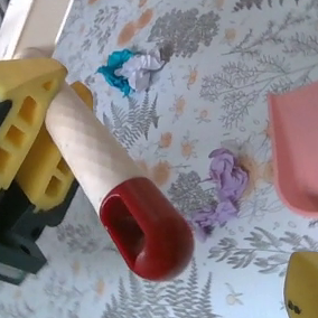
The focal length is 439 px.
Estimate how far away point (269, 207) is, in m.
0.363
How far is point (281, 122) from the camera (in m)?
0.374
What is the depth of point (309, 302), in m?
0.086
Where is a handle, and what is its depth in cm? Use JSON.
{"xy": [144, 232], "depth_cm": 13.8}
